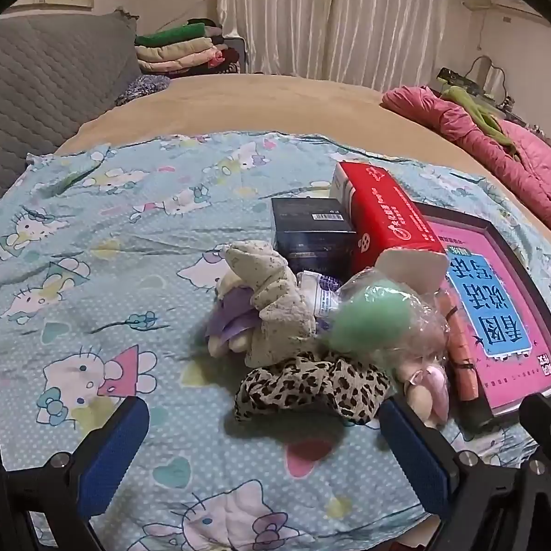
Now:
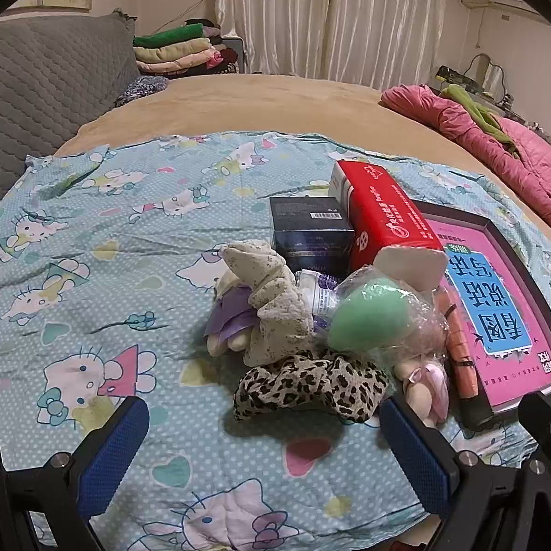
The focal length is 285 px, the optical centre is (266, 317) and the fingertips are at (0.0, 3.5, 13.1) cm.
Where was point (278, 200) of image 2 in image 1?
[279, 200]
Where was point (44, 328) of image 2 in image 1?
[44, 327]
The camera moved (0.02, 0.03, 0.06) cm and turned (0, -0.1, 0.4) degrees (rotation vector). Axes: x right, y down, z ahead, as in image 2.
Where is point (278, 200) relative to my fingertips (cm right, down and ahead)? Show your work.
Same point in image 1: (279, 200)
Lens distortion: small
Corrected for the turn = (279, 200) rotated by (0, 0.1, -0.4) degrees = (279, 200)
Shift in x = 279 - 278 = 1 px, too small to triangulate
Depth by eye: about 27.2 cm
Right of the camera: about 1.2 cm
Down from the camera: about -11.9 cm
From the fingertips = (right, down, depth) - fingertips = (1.2, -11.9, 27.2) - (0.0, 3.5, 13.1) = (1.2, -15.4, 14.1) cm
Would closing now pinch that exact spot? no
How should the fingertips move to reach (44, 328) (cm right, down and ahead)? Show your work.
Same point in image 1: (44, 327)
Lens distortion: too large to triangulate
Depth by eye: about 21.5 cm
Right of the camera: about -21.6 cm
Down from the camera: about 1.0 cm
From the fingertips = (right, down, depth) - fingertips = (-21.6, 1.0, 21.5) - (0.0, 3.5, 13.1) = (-21.6, -2.5, 8.4) cm
Would closing now pinch that exact spot? no
